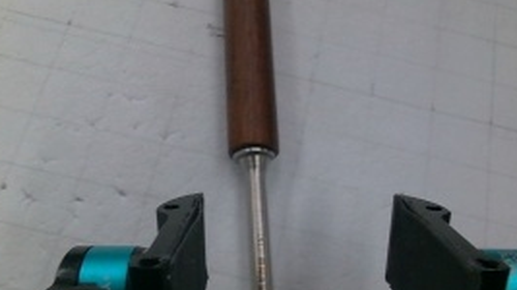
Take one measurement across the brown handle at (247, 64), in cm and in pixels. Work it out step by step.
True size ≈ 1.6 cm
Edge pixels: (228, 65), (272, 63)
Apparent size = √((272 - 228)² + (65 - 63)²) = 44 px
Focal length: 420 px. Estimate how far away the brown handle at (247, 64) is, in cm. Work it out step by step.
Distance = focal length × true size / apparent size = 420 × 1.6 / 44 = 15.3 cm
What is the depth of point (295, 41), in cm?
16.7
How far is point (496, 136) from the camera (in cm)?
16.4
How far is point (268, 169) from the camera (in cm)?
15.0
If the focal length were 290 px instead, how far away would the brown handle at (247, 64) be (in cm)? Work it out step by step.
Distance = focal length × true size / apparent size = 290 × 1.6 / 44 = 10.5 cm
